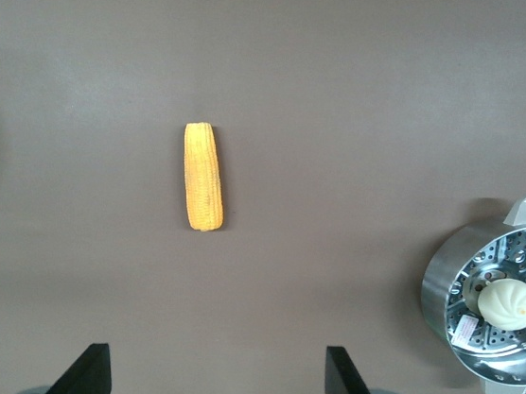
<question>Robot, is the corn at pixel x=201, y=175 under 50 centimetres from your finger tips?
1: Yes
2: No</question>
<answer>1</answer>
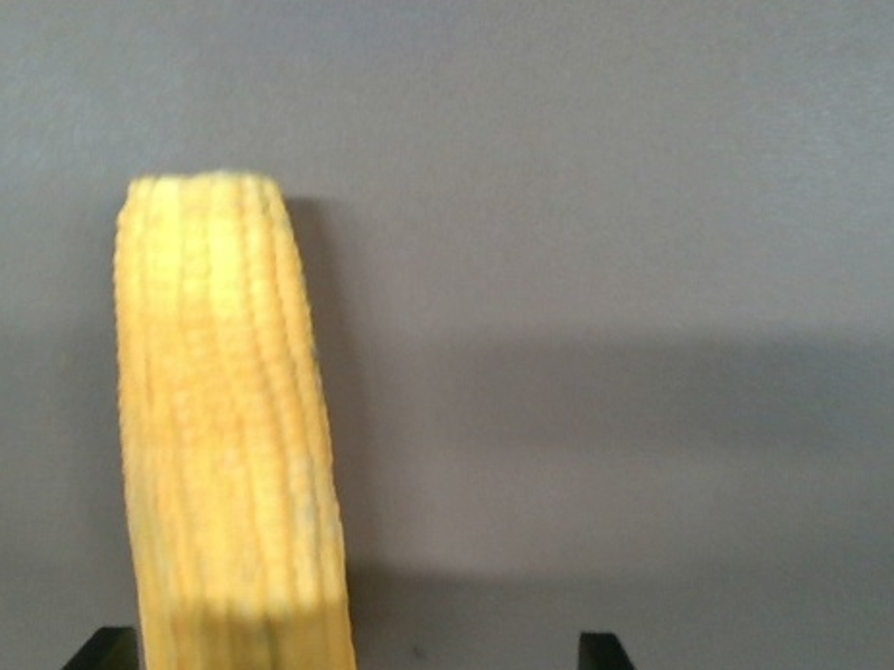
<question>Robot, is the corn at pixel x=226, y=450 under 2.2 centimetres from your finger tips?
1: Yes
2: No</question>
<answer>2</answer>
